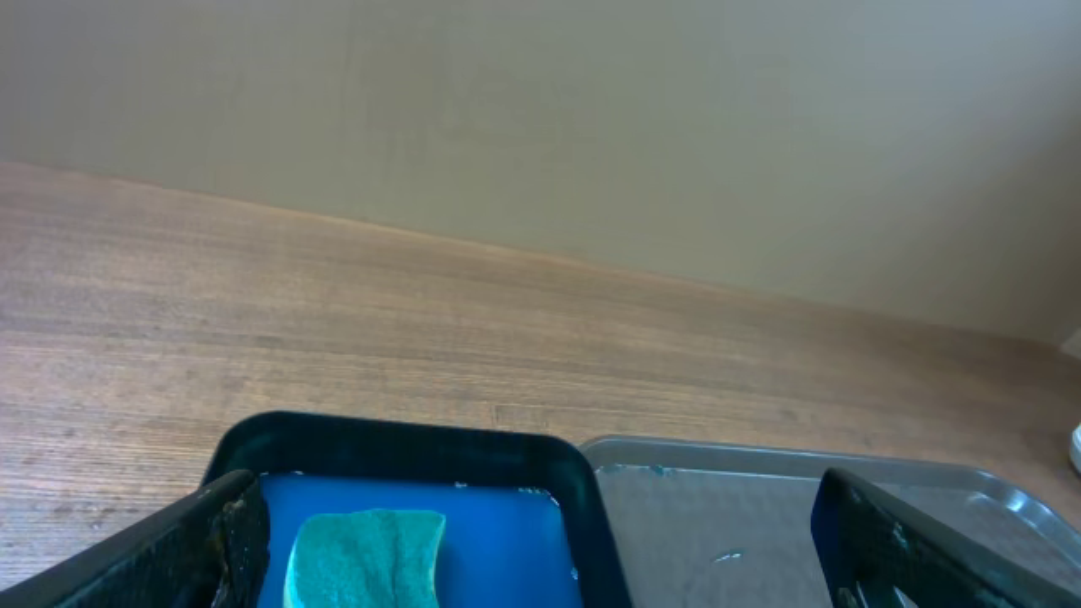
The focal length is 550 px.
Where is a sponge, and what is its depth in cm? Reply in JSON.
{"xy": [362, 558], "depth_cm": 22.9}
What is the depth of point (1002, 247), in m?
0.75
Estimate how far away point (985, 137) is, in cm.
65.5
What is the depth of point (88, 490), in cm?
25.6
